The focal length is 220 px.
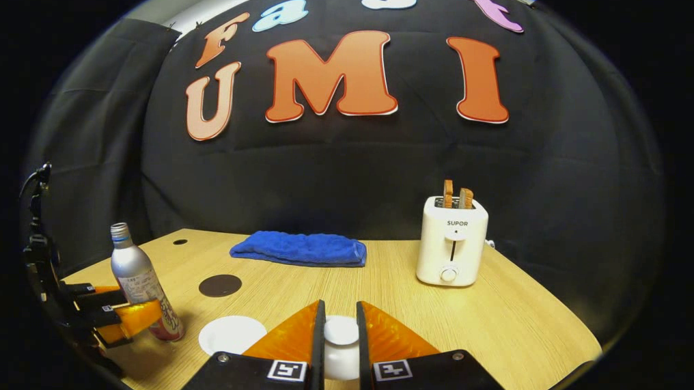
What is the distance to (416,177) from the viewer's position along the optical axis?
1.860 feet

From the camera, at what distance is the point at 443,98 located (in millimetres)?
476

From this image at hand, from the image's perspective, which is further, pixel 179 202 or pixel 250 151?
pixel 179 202

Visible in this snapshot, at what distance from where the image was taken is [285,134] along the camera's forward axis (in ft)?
2.051

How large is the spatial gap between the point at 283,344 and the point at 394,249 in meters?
0.559

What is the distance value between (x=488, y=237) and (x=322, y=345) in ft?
2.056

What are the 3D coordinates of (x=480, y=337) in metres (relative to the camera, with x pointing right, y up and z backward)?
(0.199, -0.228, -0.205)

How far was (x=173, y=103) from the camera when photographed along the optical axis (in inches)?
27.15

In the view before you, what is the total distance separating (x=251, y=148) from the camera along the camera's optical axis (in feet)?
2.164

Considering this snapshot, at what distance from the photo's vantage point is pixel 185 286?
14.02 inches

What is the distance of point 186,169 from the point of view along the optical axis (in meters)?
0.738

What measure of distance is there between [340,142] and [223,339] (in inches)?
22.35

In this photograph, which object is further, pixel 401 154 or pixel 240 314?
pixel 401 154

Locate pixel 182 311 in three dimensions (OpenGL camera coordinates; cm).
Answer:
(-31.0, -24.5, -26.6)

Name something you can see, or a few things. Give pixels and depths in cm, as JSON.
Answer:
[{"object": "teacup lid", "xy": [341, 331], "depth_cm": 10.6}]

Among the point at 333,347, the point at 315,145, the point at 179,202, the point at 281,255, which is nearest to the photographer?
the point at 333,347

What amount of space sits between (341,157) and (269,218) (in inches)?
13.51

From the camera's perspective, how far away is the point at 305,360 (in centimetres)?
7.2
